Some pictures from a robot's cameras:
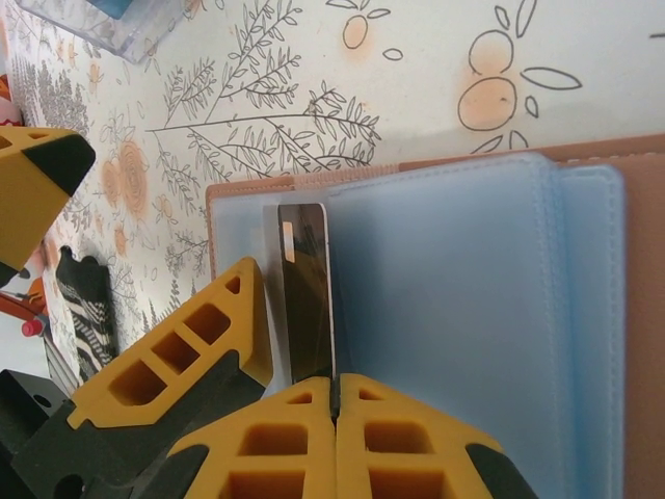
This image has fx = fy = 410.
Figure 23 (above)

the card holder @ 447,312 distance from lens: 9 centimetres
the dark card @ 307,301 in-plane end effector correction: left: 1 centimetre, then up: 1 centimetre
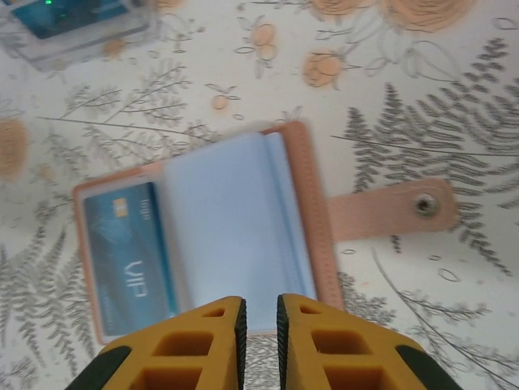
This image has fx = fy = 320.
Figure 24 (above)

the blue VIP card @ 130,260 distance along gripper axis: 8 centimetres
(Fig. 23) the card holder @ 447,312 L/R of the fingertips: right
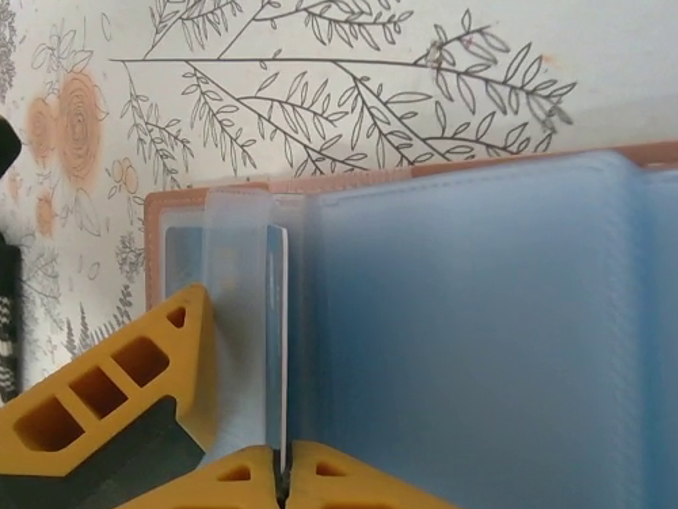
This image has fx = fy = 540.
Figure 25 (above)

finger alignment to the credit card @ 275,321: left: 0 centimetres, then up: 1 centimetre
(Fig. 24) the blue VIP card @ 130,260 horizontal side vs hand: left
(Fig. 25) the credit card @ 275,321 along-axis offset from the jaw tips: 3 centimetres
